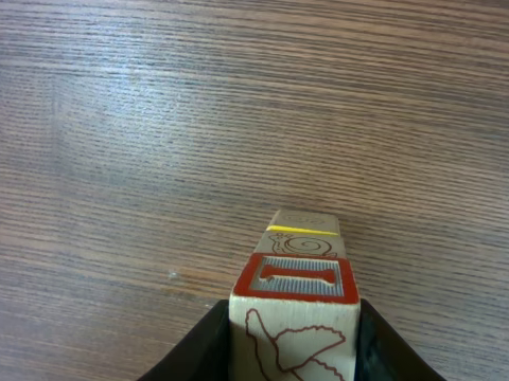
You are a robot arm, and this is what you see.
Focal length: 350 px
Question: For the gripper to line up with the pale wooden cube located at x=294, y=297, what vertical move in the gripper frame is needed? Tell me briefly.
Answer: 0.6 inches up in the tool frame.

